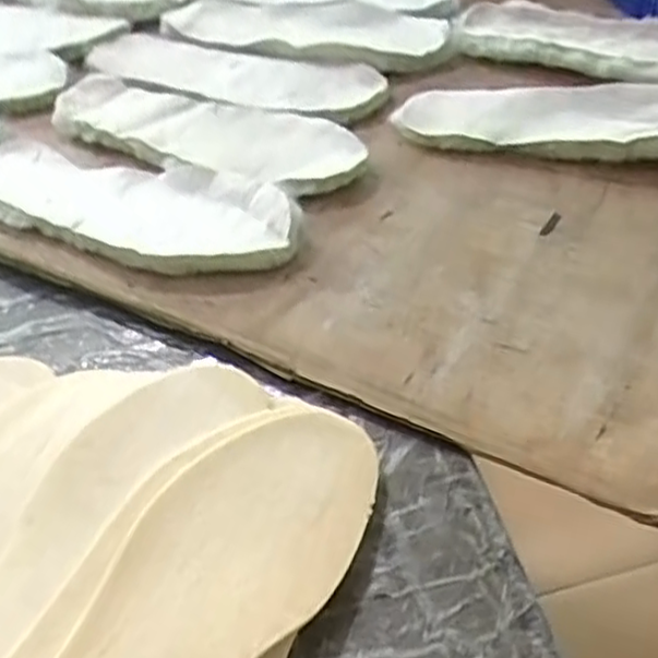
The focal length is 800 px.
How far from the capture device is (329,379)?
1.530 ft

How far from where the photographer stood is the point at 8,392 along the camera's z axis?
47.9 centimetres

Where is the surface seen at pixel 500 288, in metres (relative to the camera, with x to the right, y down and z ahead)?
(0.111, -0.026, 0.515)

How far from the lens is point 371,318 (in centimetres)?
49.9

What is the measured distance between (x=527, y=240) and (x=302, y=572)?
0.945 feet

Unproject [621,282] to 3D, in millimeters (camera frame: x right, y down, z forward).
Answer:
(190, -30, 517)

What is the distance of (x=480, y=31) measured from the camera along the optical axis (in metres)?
0.682

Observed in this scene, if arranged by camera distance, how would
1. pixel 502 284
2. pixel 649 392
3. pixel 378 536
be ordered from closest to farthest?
pixel 378 536, pixel 649 392, pixel 502 284

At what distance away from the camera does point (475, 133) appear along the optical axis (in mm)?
592

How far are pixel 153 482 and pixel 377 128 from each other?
1.179 ft

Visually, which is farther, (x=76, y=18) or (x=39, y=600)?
(x=76, y=18)

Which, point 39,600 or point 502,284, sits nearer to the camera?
point 39,600

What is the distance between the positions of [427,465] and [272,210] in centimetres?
21.0

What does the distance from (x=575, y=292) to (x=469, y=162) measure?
15.0 centimetres

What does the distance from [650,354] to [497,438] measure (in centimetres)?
11.7

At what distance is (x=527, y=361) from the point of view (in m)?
0.472

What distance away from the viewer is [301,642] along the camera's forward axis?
0.374m

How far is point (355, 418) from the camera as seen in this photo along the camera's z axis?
461mm

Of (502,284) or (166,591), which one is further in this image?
(502,284)

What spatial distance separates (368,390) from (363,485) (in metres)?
0.065

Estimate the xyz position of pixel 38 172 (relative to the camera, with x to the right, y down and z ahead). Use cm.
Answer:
(-22.3, -12.0, 61.6)

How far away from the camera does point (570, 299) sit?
50.8 centimetres

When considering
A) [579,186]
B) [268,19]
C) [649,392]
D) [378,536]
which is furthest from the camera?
[268,19]
